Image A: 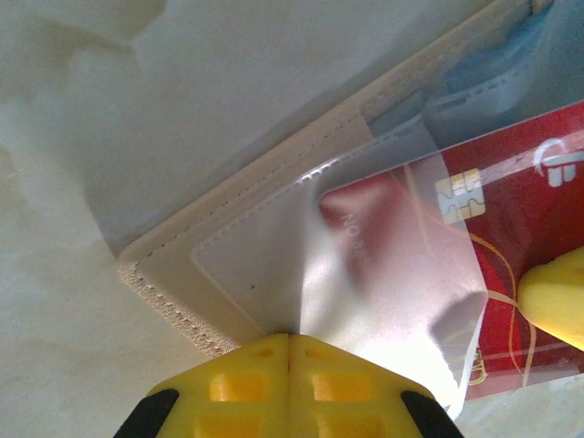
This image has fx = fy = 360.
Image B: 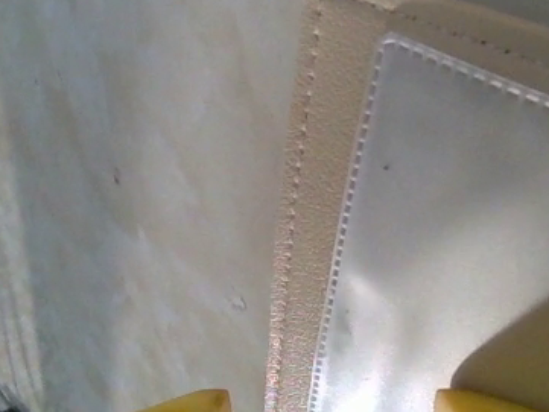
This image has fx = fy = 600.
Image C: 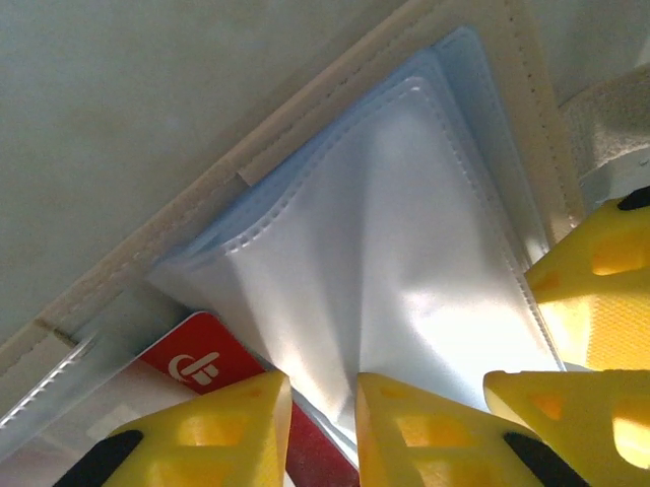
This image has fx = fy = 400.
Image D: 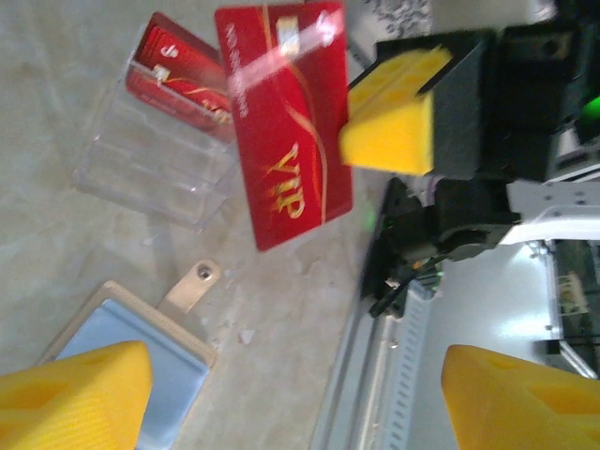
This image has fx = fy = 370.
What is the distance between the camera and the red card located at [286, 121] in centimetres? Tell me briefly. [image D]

Maybe 13.9 cm.

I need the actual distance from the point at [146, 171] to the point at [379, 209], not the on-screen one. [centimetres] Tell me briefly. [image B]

Around 8.3 cm, point to point.

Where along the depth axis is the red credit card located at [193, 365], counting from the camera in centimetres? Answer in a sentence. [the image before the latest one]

It's about 8.0 cm away.

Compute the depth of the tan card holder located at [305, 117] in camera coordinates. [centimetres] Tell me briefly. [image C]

Close to 7.2 cm.

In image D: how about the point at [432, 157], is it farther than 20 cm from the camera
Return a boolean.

false

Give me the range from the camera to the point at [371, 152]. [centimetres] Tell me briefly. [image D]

Roughly 15.4 cm.

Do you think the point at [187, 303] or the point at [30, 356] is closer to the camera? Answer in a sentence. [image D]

The point at [30, 356] sits closer.

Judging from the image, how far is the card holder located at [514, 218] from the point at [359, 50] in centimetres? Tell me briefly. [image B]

Somewhere around 3.3 cm.

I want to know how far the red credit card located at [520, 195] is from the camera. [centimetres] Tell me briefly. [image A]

8.4 cm, roughly.

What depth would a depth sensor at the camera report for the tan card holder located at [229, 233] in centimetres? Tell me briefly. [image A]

About 7.7 cm.

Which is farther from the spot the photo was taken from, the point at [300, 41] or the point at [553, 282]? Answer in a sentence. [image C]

That would be the point at [553, 282].

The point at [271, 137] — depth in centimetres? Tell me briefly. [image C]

Maybe 7.1 cm.

